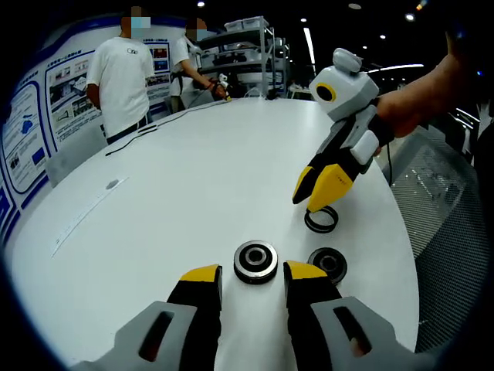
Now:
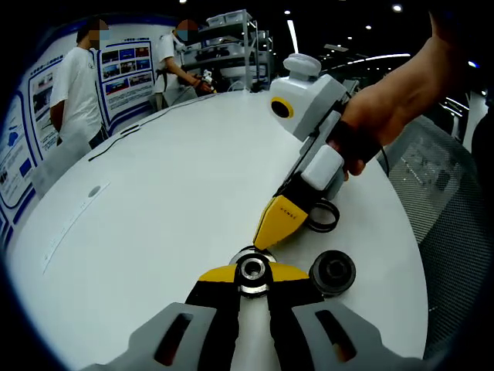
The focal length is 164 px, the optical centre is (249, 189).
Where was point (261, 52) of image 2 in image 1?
[277, 59]
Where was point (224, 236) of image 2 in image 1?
[233, 229]
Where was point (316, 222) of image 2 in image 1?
[316, 223]
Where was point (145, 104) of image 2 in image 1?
[161, 105]
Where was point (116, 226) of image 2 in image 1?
[134, 215]
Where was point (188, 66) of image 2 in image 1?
[205, 70]
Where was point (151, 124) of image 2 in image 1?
[170, 125]
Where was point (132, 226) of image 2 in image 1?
[149, 217]
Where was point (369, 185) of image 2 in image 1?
[370, 191]
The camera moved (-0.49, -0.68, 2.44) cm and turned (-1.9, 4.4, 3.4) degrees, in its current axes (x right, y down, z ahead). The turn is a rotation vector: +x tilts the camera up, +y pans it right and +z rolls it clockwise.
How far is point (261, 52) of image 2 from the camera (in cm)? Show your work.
Match in image 1: (277, 59)
Lens distortion: too large to triangulate
Depth by eye ≈ 230.3 cm
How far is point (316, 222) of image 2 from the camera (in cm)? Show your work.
Match in image 1: (316, 223)
Lens distortion: too large to triangulate
Depth by eye ≈ 17.1 cm
